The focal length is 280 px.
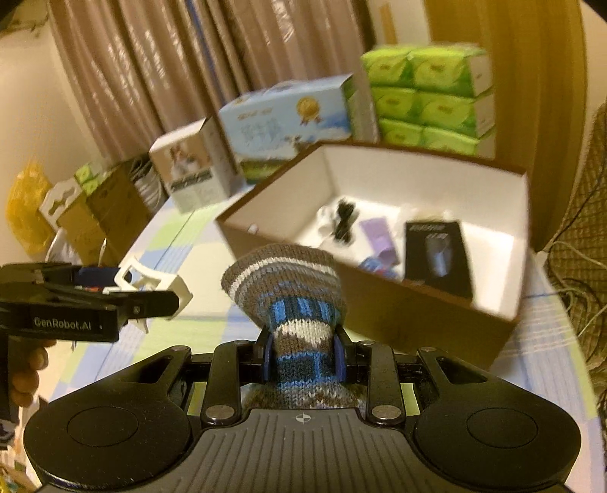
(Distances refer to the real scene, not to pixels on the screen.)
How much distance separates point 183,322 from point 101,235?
3.150ft

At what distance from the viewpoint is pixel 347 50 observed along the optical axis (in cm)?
107.6

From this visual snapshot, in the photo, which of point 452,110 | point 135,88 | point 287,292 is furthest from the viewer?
point 135,88

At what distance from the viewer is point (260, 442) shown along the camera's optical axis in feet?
0.157

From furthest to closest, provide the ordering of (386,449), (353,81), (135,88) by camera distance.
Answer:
(135,88), (353,81), (386,449)

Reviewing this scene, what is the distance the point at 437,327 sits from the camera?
0.689 feet

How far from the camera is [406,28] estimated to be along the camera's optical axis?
546 mm

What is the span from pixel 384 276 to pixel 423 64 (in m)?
0.437

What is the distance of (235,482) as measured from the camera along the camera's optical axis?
0.037 meters

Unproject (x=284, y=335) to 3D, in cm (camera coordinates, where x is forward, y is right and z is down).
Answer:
(11.1, -0.7, 2.9)

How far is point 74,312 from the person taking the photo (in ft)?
0.335

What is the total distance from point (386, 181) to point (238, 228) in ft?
0.845

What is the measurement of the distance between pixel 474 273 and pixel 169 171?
0.619 metres

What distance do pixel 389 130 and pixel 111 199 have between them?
121.0 centimetres

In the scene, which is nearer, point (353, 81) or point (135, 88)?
point (353, 81)

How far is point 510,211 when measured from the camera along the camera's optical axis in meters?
0.317

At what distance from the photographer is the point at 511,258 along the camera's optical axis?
12.09 inches

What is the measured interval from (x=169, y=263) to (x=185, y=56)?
1.257 metres

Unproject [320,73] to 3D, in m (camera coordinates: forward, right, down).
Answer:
(1.165, 0.090, -0.926)

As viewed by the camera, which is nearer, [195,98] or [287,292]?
[287,292]

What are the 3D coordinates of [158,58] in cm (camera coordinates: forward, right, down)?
(109.0, -77.9, -110.1)

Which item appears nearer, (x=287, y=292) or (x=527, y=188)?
(x=287, y=292)

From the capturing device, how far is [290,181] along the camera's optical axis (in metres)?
0.430
